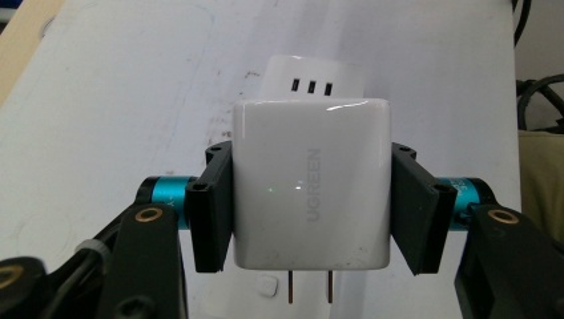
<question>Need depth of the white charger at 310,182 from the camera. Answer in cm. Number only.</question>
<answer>7.5</answer>
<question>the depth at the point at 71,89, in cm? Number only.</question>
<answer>30.6</answer>
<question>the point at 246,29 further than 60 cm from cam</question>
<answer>Nope</answer>
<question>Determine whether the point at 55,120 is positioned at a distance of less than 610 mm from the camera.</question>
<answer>Yep</answer>
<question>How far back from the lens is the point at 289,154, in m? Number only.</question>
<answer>0.075</answer>
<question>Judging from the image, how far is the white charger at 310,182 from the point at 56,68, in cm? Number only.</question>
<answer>37.1</answer>
